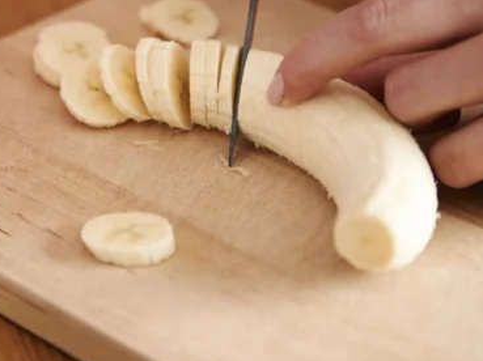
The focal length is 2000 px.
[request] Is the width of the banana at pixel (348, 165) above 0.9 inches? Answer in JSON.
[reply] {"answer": true}
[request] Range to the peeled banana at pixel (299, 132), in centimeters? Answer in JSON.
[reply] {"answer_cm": 71.4}
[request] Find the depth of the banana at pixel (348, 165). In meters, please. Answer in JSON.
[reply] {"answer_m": 0.690}
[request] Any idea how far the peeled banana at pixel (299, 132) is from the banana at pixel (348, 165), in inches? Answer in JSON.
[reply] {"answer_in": 1.1}
